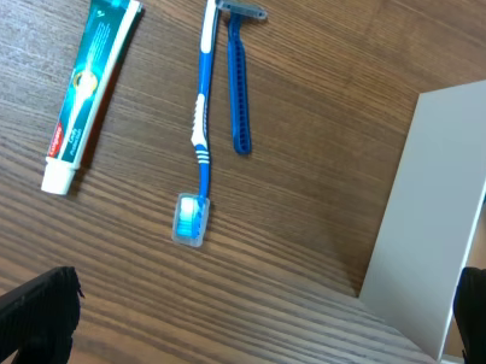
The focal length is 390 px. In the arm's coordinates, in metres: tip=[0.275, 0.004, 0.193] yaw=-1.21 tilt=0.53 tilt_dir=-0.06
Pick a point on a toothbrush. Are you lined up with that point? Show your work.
Toothbrush: pixel (192, 209)
Spot straight below the gripper: (204, 200)
Offset right in the picture ≈ -0.008 m
Offset up in the picture ≈ -0.007 m
Picture right, in the arm's axes = (cos(yaw), sin(yaw)) = (cos(-1.21), sin(-1.21)) = (0.353, -0.936)
Picture up, in the arm's axes = (-sin(yaw), cos(yaw)) = (0.936, 0.353)
Move = offset right · picture right + offset up · picture up = -0.008 · (0.353, -0.936) + (-0.007) · (0.936, 0.353) = (-0.009, 0.005) m
Target = tip + move = (0.275, 0.004) + (-0.009, 0.005) = (0.266, 0.009) m
Distance to move = √((-0.009)² + 0.005²) = 0.010 m
Lined up (within 0.02 m)? 0.010 < 0.02, so yes
